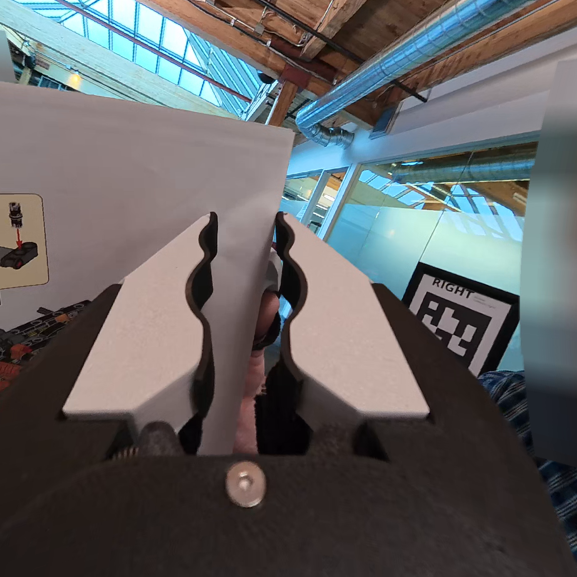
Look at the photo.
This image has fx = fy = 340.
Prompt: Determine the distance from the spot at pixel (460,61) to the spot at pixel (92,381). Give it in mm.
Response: The distance is about 4143mm.

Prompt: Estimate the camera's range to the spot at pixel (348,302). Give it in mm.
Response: Around 91mm.

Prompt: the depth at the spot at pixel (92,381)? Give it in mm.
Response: 66mm.

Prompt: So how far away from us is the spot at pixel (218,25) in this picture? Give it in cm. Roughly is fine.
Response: The camera is 351cm from the spot at pixel (218,25).

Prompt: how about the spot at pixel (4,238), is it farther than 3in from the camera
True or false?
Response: True

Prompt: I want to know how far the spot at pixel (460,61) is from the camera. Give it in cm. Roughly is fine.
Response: Estimated at 317cm.

